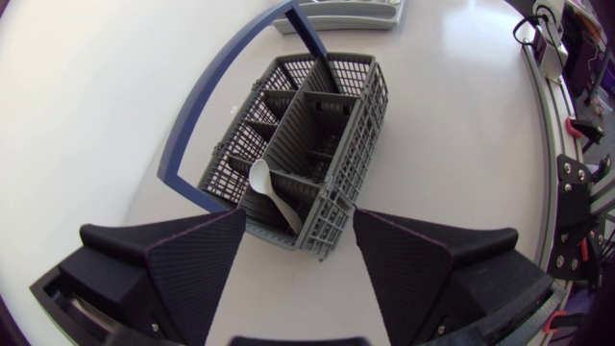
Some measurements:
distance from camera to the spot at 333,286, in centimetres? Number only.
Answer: 23.5
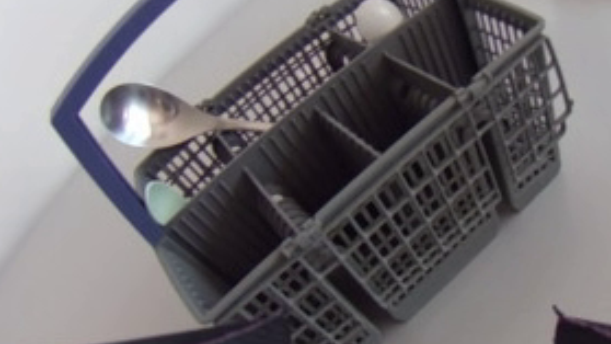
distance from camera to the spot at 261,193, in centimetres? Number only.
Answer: 25.9
